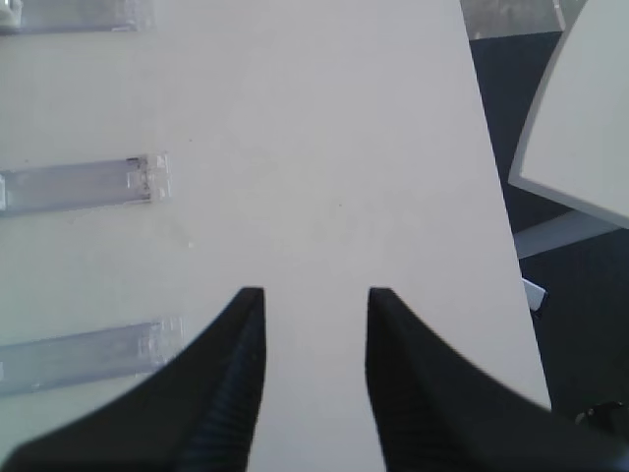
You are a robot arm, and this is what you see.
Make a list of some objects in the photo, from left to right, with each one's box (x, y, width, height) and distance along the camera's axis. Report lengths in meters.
white table: [0, 0, 548, 471]; 0.403 m
clear plastic tube: [0, 154, 170, 63]; 0.375 m
clear plastic tube: [0, 319, 183, 77]; 0.347 m
white table: [510, 0, 119, 258]; 0.509 m

